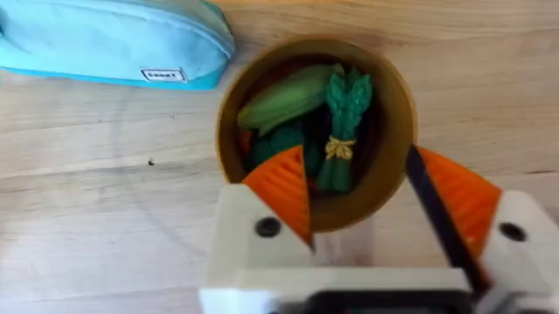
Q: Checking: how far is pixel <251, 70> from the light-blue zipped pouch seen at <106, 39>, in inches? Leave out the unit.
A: 4.3
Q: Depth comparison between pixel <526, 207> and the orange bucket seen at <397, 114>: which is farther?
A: orange bucket seen at <397, 114>
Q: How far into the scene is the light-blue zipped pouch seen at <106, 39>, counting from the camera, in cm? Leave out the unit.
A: 23.4
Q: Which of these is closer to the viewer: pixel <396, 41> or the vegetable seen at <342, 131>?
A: vegetable seen at <342, 131>
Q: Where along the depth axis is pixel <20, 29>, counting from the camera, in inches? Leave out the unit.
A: 8.9
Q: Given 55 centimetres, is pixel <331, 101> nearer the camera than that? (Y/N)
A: Y
